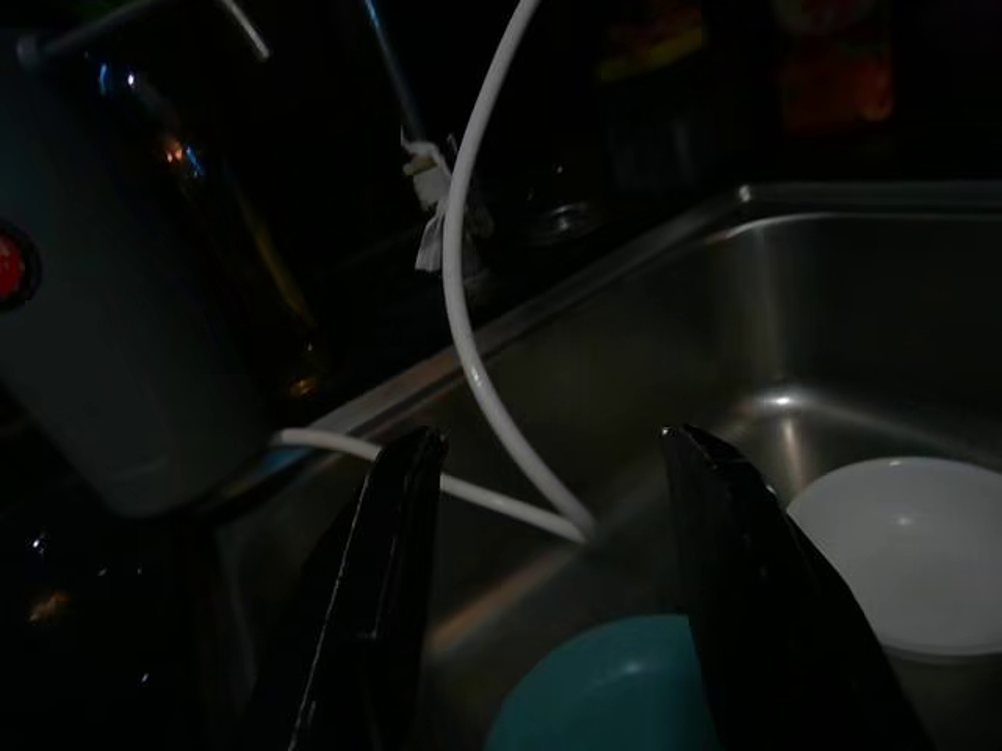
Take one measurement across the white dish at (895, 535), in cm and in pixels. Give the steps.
Actual span ≈ 13.0 cm
Edges: (895, 459), (895, 650)
Apparent span = 650 − 459 = 191 px
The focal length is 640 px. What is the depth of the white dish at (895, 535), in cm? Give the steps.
Depth = focal length × actual span ÷ apparent span = 640 × 13.0 ÷ 191 = 43.6 cm
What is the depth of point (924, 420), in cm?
49.1
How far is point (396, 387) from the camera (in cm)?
44.0
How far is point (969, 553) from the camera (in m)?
0.400
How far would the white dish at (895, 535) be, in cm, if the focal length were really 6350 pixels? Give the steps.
Depth = focal length × actual span ÷ apparent span = 6350 × 13.0 ÷ 191 = 432.2 cm
